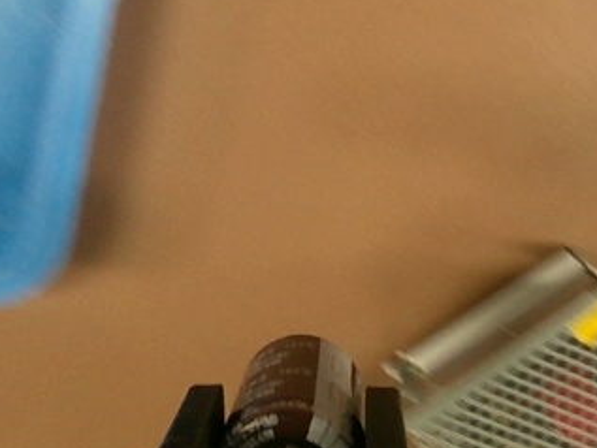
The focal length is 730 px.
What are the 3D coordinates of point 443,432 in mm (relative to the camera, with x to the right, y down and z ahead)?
(58, 82, 293)

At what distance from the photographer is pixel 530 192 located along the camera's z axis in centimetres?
30.4

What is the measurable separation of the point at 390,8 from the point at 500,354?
143 millimetres

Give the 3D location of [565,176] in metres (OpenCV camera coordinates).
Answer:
(0.113, -0.020, 0.302)

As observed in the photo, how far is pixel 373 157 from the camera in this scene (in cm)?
30.1

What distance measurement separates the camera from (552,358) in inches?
11.12

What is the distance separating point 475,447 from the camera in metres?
0.294

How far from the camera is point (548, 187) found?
11.93 inches

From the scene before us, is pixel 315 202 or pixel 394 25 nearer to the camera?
pixel 394 25

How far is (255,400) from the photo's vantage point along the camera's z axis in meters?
0.148

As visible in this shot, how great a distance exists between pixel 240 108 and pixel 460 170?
0.095 metres

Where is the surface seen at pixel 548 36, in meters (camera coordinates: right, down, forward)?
(0.101, -0.076, 0.285)

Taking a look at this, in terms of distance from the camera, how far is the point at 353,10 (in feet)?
0.934

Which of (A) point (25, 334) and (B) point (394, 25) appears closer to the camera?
(B) point (394, 25)

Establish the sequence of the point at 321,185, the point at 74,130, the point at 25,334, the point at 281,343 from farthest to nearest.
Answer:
the point at 25,334, the point at 321,185, the point at 74,130, the point at 281,343

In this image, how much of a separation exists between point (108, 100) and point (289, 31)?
0.079 m

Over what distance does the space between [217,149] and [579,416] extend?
181 mm

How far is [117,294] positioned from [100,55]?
4.21 inches

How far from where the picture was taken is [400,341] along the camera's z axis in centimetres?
32.5

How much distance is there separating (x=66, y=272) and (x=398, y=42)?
17.0cm

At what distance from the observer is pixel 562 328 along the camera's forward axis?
0.278 m

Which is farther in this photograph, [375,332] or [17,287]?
[375,332]

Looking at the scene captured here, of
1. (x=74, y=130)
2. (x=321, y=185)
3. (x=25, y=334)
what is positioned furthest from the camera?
(x=25, y=334)
